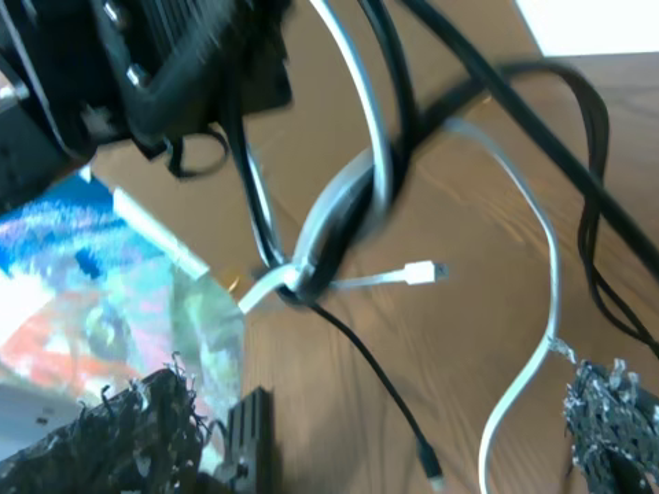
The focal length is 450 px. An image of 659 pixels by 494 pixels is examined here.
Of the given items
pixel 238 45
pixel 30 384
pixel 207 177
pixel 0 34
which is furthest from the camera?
pixel 30 384

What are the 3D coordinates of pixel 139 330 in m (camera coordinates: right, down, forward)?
(-0.400, 0.176, 0.980)

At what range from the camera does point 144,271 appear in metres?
0.938

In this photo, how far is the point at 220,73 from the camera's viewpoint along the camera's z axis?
141 millimetres

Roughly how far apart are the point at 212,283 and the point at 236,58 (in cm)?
86.9

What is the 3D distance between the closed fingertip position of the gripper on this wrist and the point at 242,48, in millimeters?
104

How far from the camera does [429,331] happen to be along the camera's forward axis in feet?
1.641

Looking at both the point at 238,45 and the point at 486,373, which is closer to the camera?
the point at 238,45

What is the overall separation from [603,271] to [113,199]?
832mm

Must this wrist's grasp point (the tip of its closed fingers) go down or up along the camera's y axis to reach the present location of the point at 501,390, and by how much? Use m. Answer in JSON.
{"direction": "down", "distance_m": 0.092}

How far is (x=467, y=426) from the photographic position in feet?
1.237

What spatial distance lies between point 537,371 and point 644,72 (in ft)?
1.595

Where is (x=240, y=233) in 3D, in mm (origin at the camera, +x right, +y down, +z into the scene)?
(-178, -27, 932)

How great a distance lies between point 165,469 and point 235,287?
0.897 metres

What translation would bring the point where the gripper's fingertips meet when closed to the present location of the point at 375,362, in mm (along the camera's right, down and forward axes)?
(47, 103, 432)

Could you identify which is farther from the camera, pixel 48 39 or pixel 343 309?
pixel 343 309

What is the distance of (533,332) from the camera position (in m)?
0.398

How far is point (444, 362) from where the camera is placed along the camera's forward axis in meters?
0.450

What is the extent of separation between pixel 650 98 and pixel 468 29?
0.401 meters

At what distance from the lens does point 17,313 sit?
934mm

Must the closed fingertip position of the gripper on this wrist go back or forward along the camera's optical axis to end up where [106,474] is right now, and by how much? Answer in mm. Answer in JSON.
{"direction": "back", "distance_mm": 20}

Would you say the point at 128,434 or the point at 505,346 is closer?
the point at 128,434

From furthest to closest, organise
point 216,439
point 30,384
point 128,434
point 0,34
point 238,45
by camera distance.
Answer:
point 30,384 > point 216,439 > point 0,34 > point 238,45 > point 128,434

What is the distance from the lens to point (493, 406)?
37.2cm

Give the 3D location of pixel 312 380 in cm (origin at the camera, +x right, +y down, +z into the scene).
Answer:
(-2.1, 17.5, 58.8)

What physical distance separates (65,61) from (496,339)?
1.302ft

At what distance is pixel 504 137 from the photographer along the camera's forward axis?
0.718 m
